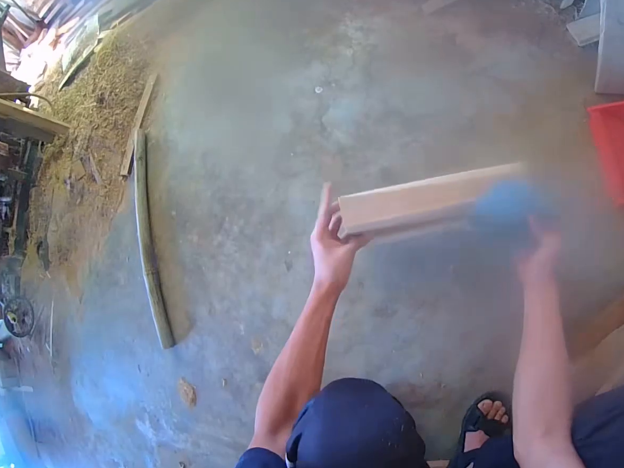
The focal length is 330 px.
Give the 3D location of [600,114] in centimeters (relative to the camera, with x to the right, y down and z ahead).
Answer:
(67.2, -31.2, 52.1)

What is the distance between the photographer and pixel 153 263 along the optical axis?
842 millimetres

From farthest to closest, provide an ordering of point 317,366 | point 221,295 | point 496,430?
point 221,295 → point 496,430 → point 317,366

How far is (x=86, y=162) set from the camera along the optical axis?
37.12 inches

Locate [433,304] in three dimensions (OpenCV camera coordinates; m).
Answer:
(0.249, 0.147, 0.631)

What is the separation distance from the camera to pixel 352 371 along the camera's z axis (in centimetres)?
68.2

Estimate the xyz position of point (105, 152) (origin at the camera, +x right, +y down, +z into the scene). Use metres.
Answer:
(-0.721, -0.275, 0.932)

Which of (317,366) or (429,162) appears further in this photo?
(429,162)

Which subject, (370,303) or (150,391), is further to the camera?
(150,391)

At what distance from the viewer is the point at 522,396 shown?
0.32 meters

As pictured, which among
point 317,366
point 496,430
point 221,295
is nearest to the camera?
point 317,366

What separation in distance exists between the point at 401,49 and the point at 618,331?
0.83 m

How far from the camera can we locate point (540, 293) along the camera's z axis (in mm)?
373

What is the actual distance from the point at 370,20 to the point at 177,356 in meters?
1.05

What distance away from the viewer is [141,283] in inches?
35.19

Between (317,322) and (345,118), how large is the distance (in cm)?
48.0

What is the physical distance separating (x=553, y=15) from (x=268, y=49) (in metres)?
0.82

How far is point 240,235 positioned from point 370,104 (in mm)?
434

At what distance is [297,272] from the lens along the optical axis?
72.9 centimetres

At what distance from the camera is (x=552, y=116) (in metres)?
0.58

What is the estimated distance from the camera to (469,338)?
60.7 centimetres

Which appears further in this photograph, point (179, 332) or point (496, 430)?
point (179, 332)

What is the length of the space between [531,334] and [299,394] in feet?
1.11
